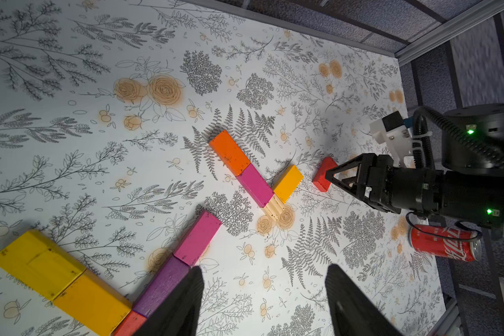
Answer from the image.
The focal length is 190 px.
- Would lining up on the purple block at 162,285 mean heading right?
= Nope
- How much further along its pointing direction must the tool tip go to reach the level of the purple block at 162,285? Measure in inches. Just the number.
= 2.9
